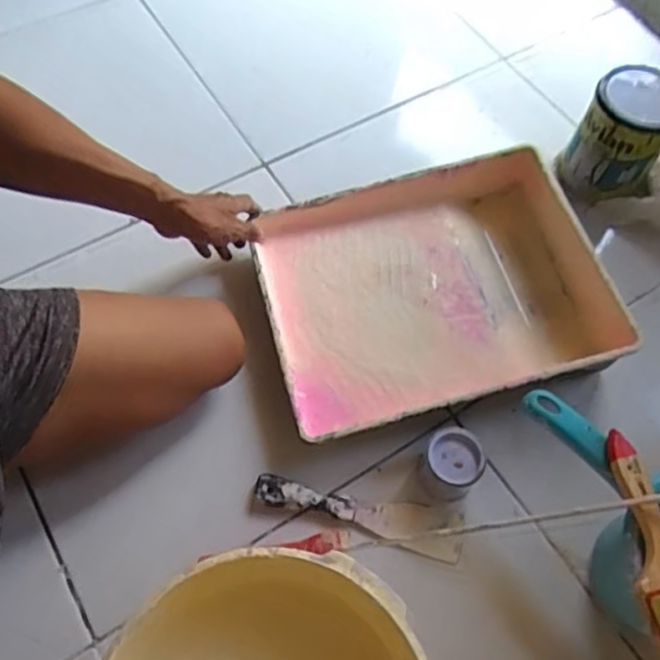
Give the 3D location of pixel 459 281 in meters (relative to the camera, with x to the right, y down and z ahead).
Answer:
(0.150, -0.057, 0.740)

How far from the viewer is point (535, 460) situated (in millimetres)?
662

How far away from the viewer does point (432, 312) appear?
72.3cm

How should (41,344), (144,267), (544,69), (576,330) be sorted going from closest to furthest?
(41,344), (576,330), (144,267), (544,69)

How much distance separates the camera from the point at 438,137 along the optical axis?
1.139m

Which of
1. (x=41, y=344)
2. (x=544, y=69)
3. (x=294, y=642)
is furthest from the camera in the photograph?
(x=544, y=69)

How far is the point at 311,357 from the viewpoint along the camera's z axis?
68.6cm

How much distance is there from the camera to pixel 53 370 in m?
0.510

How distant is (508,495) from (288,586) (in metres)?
0.272

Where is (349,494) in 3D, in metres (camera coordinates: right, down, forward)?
(0.020, 0.164, 0.634)

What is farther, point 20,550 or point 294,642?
point 20,550

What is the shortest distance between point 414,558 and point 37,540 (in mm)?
365

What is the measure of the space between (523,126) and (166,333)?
709 millimetres

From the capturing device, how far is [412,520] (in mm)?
627

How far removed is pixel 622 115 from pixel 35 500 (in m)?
0.772

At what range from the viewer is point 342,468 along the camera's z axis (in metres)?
0.642

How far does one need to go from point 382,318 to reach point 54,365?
13.79 inches

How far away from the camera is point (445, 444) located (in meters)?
0.615

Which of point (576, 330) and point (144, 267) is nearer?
point (576, 330)

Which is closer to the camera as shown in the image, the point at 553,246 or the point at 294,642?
the point at 294,642

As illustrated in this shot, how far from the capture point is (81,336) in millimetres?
534

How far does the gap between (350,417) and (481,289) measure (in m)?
0.227

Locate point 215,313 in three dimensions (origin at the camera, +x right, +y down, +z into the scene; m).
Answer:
(-0.113, -0.016, 0.631)
